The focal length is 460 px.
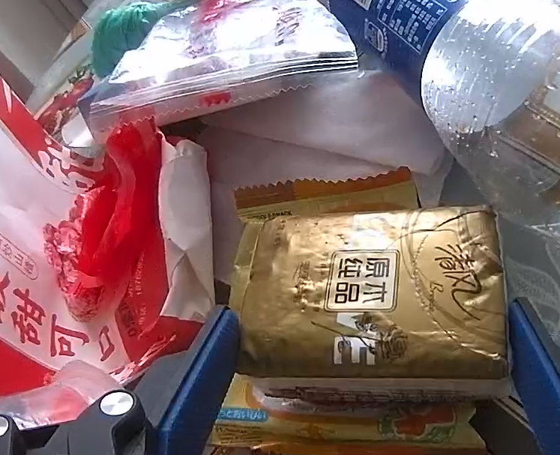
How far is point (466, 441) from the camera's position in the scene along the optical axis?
11.3 centimetres

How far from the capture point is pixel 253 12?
0.19 m

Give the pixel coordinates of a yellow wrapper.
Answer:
(357, 431)

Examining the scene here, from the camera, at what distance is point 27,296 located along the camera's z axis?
0.19 meters

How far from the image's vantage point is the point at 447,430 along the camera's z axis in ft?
0.38

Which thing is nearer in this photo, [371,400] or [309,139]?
[371,400]

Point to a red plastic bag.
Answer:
[110, 217]

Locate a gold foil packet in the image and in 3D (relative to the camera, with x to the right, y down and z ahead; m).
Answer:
[372, 292], at (0.024, 0.018, 0.121)

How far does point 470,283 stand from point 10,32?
136.2 cm

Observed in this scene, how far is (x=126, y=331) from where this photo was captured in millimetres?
202

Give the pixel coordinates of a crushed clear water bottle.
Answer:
(492, 60)

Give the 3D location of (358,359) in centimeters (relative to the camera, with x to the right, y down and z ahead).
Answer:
(1.9, 3.4, 11.3)

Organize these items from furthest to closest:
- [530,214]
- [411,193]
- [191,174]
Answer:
[191,174] → [411,193] → [530,214]

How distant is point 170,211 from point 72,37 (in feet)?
1.62

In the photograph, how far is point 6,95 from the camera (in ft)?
0.72

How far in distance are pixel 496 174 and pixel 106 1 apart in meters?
0.61

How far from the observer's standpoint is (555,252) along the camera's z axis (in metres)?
0.13

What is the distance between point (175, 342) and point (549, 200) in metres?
0.14

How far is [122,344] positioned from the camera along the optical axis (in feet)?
0.67

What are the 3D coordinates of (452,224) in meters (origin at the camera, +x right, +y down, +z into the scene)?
(0.049, -0.001, 0.126)

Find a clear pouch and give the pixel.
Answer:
(238, 45)

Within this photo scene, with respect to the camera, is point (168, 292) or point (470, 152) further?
point (168, 292)
